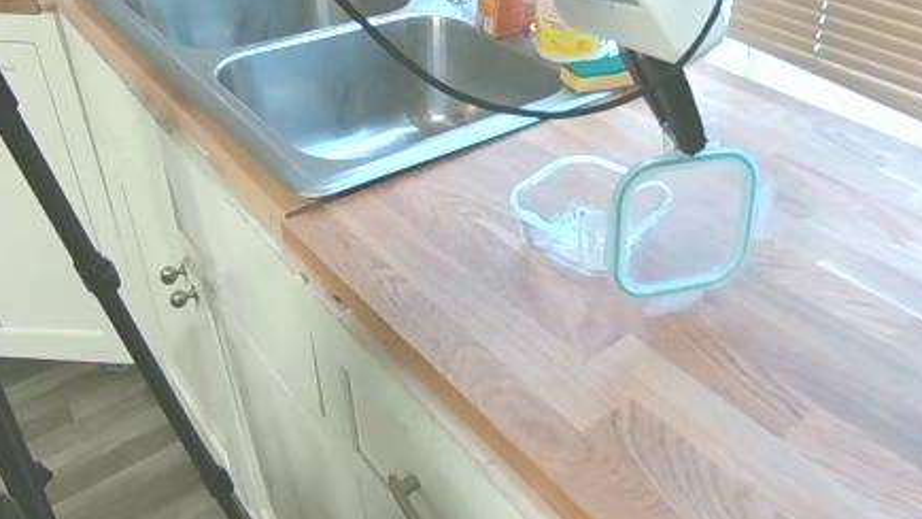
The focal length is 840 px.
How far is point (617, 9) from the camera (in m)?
0.56
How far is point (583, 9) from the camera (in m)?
0.62
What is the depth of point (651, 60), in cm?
58.1
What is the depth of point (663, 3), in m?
0.49
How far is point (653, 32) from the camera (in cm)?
52.3
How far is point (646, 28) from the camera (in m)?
0.53
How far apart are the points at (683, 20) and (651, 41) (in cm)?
4.2
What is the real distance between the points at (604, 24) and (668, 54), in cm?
8.6
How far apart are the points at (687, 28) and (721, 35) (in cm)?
2.5
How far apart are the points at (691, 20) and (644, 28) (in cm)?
4.1
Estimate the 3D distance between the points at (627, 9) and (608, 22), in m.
0.05
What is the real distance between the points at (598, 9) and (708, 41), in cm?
11.0
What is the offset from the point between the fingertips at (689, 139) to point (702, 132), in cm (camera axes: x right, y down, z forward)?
0.8, -0.5, -0.8
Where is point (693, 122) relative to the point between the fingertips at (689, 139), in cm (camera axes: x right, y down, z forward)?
0.0, -1.2, -1.6
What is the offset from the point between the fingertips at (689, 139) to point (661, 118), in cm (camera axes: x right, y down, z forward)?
-2.2, -1.6, -0.8
